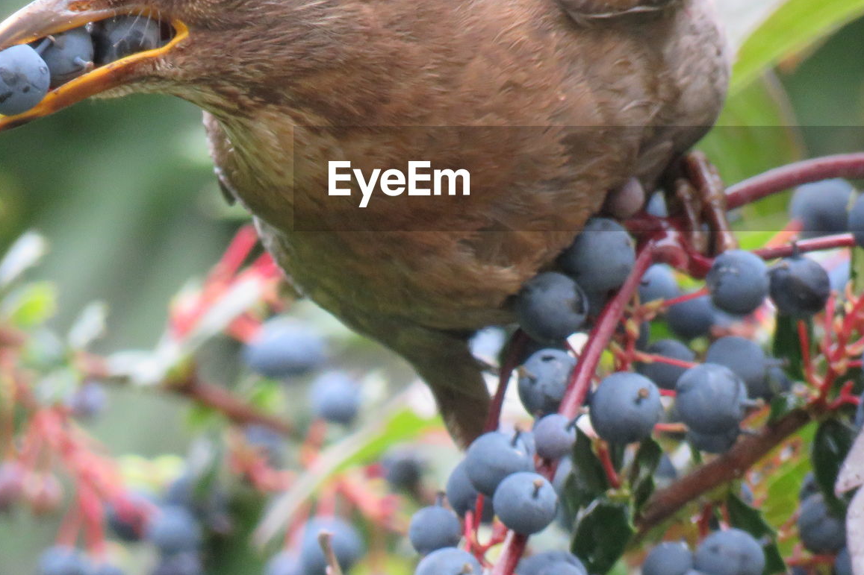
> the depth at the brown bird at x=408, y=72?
about 35.6 cm
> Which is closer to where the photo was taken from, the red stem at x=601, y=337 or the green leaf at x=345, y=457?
the red stem
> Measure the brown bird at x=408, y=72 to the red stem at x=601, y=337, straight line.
about 6.2 cm
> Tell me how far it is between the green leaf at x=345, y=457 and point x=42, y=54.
about 9.4 cm
